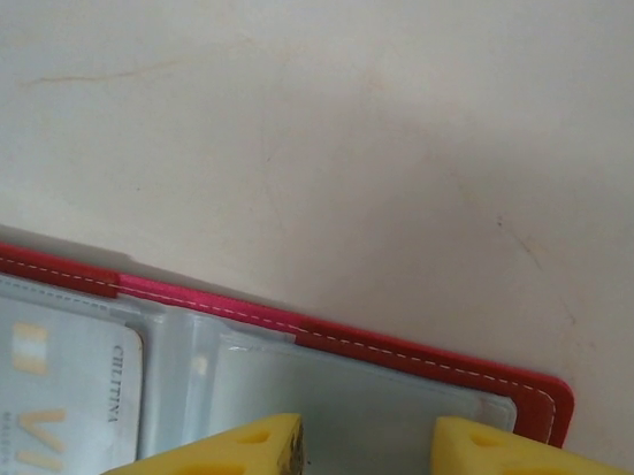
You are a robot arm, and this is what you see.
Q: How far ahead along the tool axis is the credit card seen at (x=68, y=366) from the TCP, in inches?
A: Estimated 0.7 in.
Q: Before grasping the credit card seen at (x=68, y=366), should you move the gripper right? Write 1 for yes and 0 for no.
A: 0
